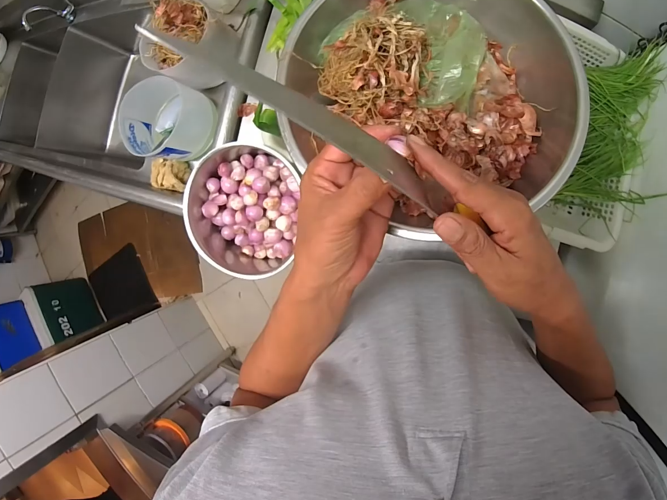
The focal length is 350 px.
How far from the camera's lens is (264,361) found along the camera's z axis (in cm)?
36.4

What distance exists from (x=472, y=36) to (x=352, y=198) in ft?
0.842

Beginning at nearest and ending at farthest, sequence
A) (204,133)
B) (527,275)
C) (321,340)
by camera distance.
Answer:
(527,275) → (321,340) → (204,133)

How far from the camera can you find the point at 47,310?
4.411 ft

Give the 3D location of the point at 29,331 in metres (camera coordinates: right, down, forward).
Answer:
(-1.543, 0.423, 1.206)

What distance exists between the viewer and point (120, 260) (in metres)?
1.647

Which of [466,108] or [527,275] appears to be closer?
[527,275]

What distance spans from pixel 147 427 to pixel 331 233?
1063mm

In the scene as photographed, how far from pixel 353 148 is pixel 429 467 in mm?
199

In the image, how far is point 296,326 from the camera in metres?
0.324

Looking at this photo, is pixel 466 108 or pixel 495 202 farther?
pixel 466 108

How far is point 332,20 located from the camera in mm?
392

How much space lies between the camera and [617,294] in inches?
15.17

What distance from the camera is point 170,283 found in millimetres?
1619

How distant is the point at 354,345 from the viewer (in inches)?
13.02

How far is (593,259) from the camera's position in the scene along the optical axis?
46.8 cm

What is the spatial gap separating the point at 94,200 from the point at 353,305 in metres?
1.943

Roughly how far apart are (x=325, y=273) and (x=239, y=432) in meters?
0.153

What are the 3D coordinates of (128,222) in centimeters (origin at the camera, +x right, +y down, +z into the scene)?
(-110.3, -15.0, 161.8)

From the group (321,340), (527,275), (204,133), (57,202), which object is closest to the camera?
(527,275)

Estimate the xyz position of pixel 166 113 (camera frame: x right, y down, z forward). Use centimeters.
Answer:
(-31.4, -26.0, 56.2)

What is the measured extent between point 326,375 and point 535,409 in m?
0.186
